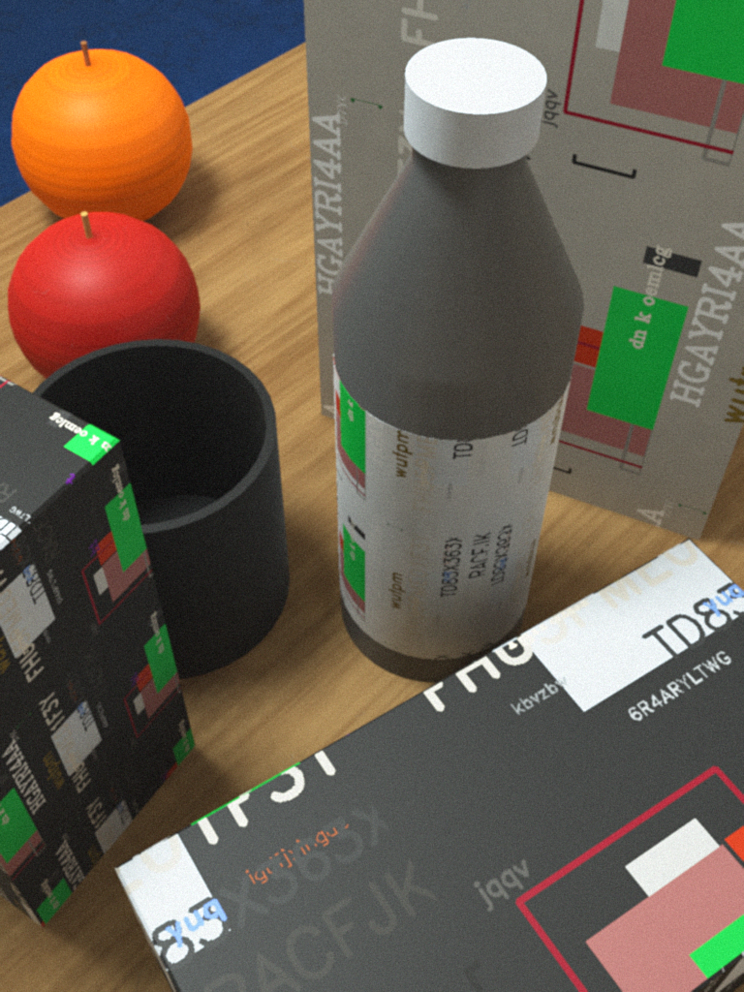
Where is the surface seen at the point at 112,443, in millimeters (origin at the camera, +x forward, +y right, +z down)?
(247, -57, -12)

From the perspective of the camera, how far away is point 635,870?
0.271 meters

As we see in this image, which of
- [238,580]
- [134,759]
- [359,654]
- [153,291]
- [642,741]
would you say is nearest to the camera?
[642,741]

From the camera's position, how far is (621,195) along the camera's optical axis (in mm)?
323

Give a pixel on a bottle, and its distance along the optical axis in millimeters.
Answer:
(451, 370), 266 millimeters

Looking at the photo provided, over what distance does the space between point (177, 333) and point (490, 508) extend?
0.173m

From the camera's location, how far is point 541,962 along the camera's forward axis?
0.257m

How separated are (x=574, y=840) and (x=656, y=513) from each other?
6.52 inches

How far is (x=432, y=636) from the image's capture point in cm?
35.3

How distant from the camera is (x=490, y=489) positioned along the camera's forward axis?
300 mm

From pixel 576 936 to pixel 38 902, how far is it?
0.490 feet

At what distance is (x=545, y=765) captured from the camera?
0.288 m

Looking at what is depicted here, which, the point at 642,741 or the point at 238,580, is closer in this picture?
the point at 642,741

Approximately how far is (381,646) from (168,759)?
0.249 feet

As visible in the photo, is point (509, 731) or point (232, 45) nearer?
point (509, 731)

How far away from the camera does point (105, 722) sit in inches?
11.81

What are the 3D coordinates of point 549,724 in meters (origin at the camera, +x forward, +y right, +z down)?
(0.295, 0.046, 0.060)

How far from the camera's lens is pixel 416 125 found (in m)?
0.241
